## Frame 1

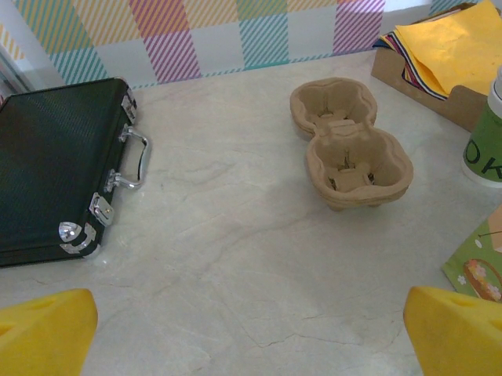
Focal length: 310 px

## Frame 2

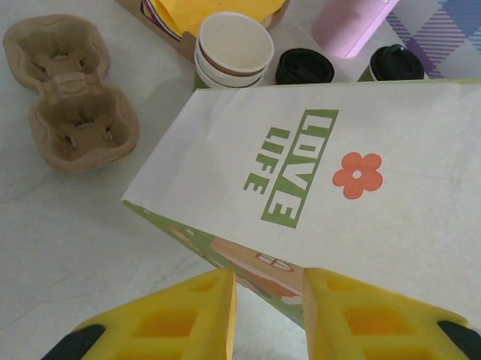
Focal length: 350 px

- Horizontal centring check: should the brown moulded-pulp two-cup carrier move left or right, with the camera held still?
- Right
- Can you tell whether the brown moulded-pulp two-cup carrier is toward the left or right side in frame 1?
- Right
